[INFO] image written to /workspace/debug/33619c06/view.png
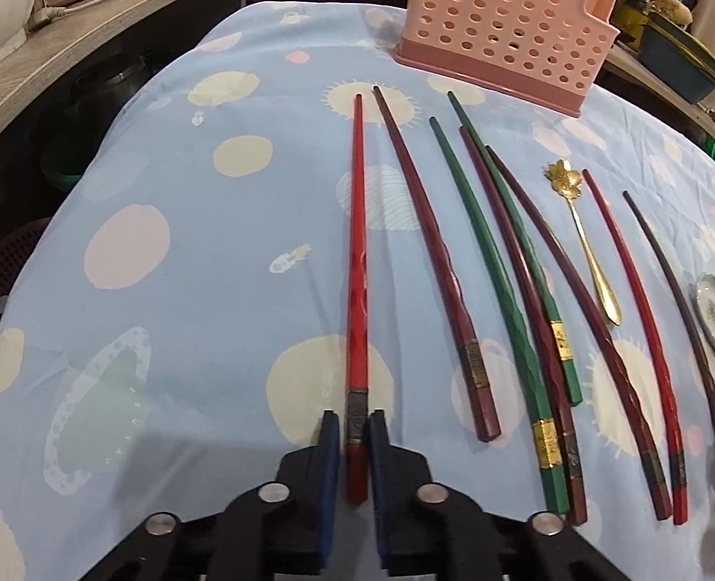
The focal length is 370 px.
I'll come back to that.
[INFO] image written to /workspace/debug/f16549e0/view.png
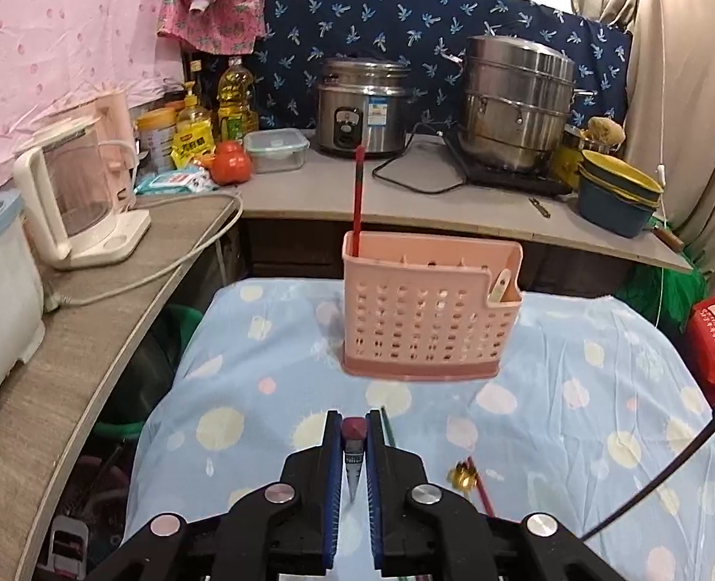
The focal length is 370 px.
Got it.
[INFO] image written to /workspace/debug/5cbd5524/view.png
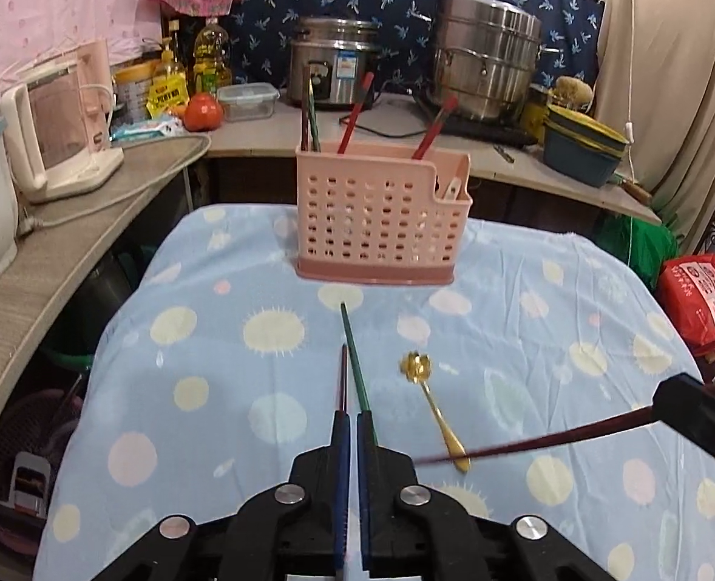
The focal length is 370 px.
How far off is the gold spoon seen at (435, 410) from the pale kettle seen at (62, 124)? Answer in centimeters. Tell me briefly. Around 75.6 cm.
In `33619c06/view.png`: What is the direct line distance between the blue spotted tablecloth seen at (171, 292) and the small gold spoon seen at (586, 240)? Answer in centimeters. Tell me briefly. Somewhere around 22.2 cm.
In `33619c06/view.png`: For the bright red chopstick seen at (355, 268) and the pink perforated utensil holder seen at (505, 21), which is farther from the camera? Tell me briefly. Farther: the pink perforated utensil holder
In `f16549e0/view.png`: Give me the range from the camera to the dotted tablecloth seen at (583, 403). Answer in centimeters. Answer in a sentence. The camera is 37.2 cm from the dotted tablecloth seen at (583, 403).
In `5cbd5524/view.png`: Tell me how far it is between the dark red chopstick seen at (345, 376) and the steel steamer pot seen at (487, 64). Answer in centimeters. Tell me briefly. About 77.4 cm, straight-line.
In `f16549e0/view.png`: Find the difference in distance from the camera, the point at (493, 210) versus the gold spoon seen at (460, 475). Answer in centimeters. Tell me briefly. 42.5 cm behind.
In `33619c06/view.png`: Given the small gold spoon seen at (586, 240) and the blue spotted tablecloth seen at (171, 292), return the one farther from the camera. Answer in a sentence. The farther one is the small gold spoon.
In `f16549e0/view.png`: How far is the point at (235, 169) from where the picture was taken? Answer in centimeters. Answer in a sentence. I'd say 75.2 cm.
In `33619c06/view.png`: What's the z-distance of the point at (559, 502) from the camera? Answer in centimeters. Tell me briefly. 11.1 cm, roughly.
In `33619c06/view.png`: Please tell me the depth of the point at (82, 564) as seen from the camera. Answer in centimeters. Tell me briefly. About 7.7 cm.
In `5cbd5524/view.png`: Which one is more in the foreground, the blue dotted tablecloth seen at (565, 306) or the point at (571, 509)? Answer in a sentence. The point at (571, 509) is the nearer one.
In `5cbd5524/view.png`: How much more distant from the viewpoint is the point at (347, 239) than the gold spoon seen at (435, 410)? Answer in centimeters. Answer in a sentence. I'd say 9.5 cm.
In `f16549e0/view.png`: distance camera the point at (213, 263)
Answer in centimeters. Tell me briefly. 72.3 cm or so.
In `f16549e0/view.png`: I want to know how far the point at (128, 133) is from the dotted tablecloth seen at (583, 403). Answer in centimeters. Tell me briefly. Straight line: 79.1 cm.
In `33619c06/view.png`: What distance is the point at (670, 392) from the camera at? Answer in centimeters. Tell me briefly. 14.2 cm.
